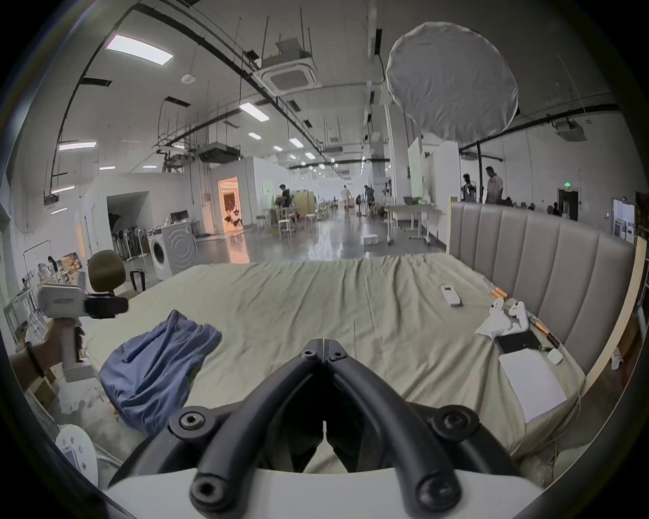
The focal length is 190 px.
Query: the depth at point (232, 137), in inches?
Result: I'd say 239.3 in.
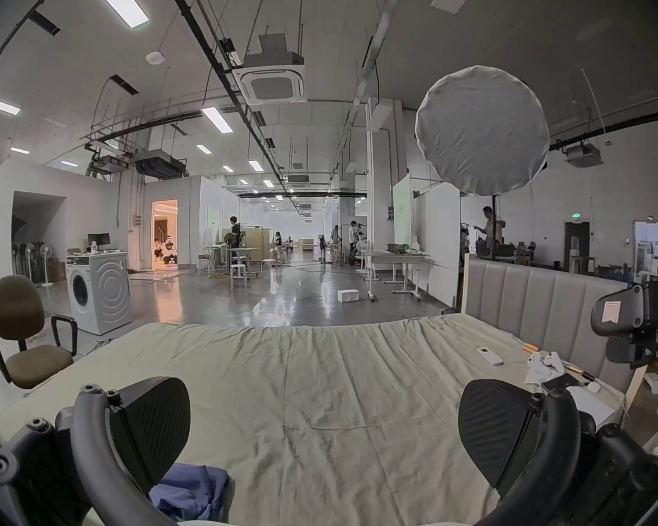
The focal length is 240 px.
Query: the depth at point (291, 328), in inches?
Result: I'd say 49.0 in.
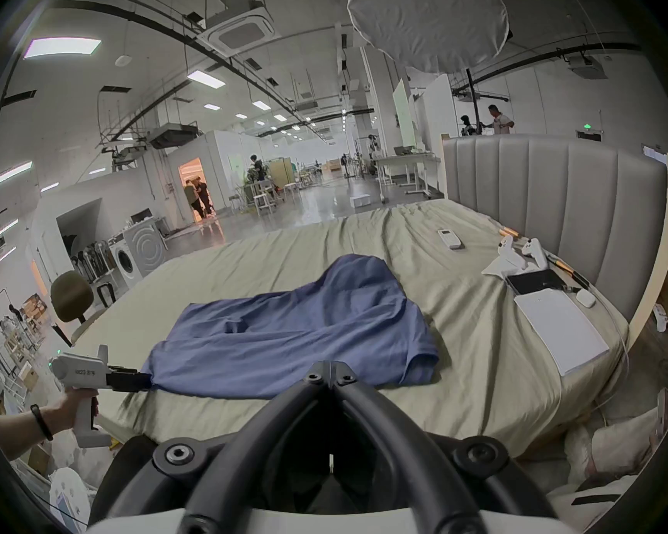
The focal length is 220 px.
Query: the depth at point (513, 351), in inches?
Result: I'd say 10.6 in.
